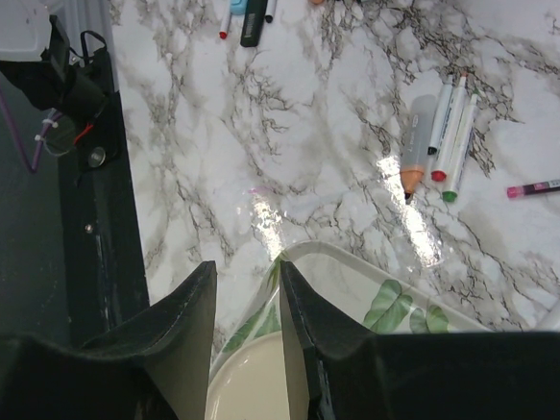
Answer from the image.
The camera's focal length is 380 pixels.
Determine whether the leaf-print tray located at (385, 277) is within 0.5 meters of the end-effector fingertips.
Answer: yes
